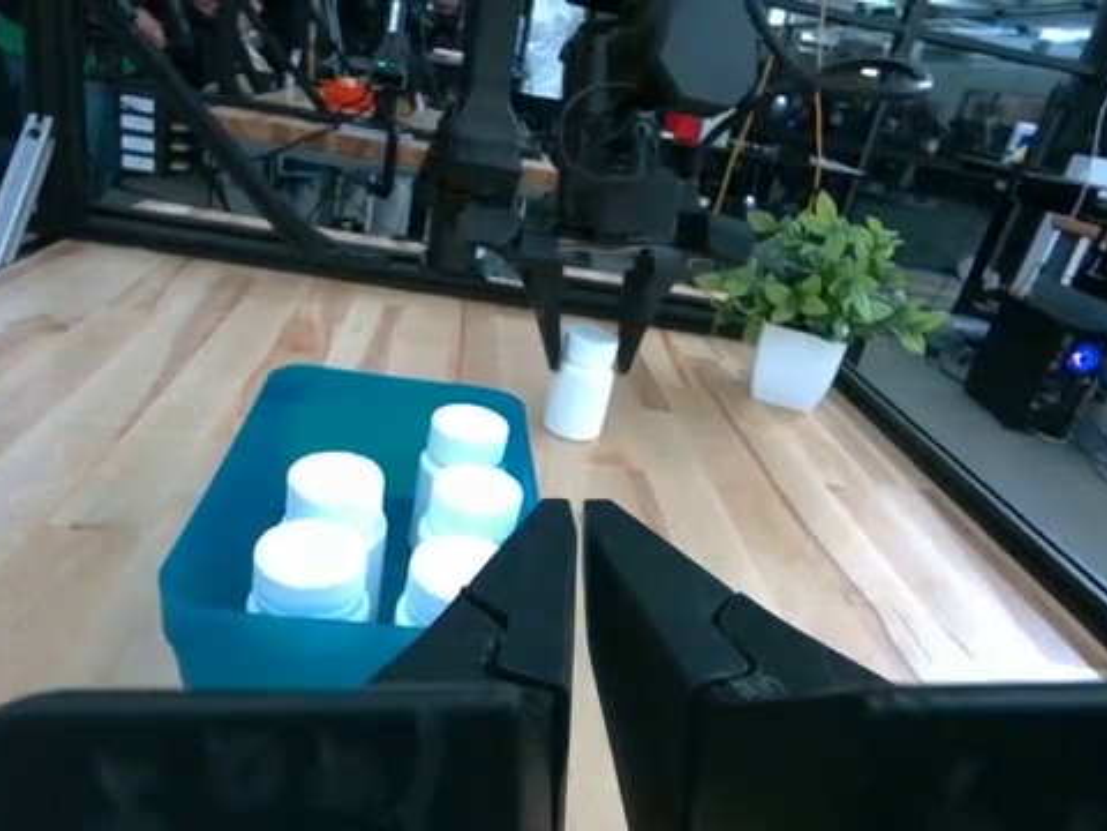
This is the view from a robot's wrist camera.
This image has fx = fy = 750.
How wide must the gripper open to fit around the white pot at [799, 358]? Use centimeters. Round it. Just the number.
6
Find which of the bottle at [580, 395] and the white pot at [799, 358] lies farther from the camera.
white pot
